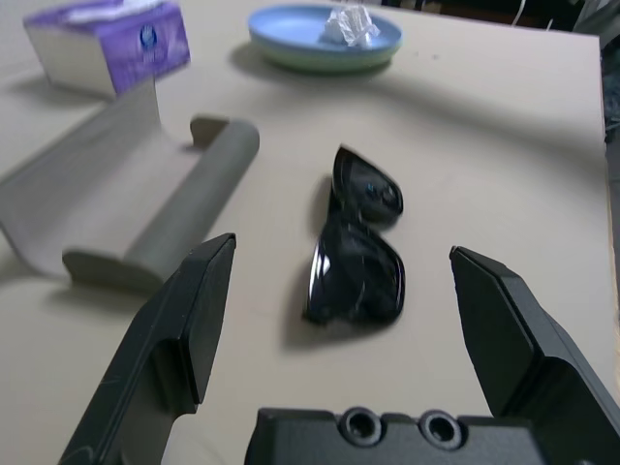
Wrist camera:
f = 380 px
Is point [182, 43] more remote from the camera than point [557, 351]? Yes.
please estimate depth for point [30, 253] Around 214 mm.
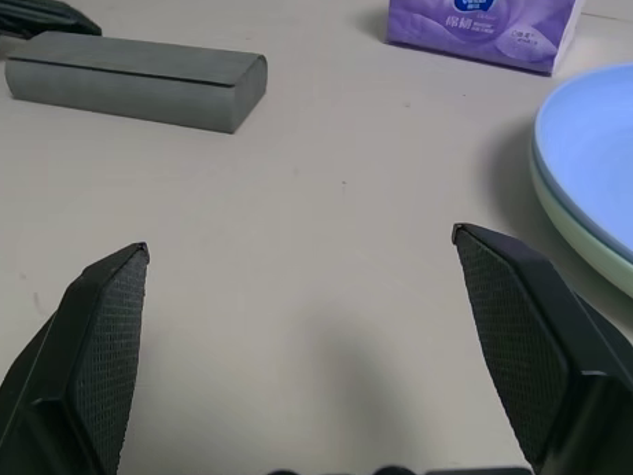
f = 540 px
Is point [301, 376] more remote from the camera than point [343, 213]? No.
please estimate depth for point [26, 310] Around 203 mm.
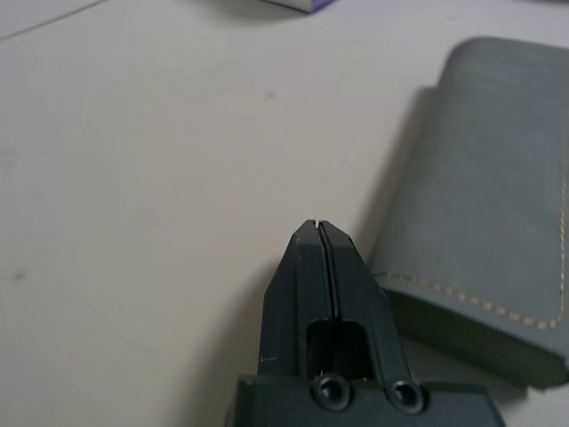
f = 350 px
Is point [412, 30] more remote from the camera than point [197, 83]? Yes.
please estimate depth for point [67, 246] Around 145 mm.
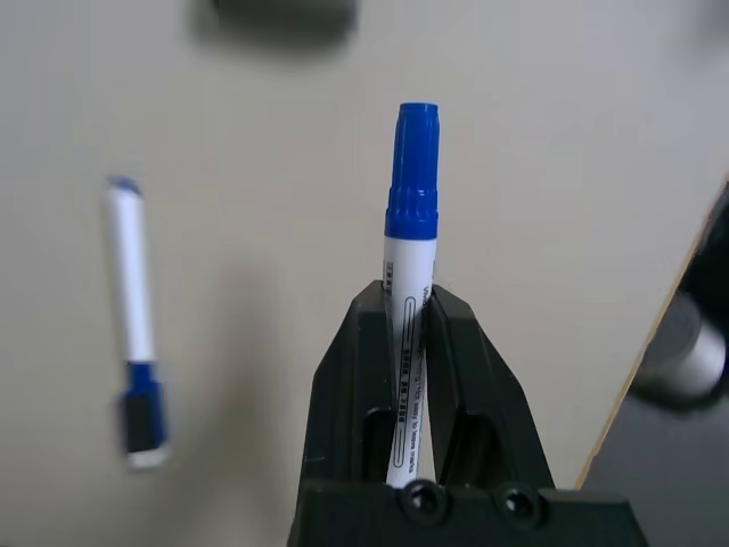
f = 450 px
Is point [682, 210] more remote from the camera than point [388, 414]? Yes.
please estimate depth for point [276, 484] Around 193 mm.
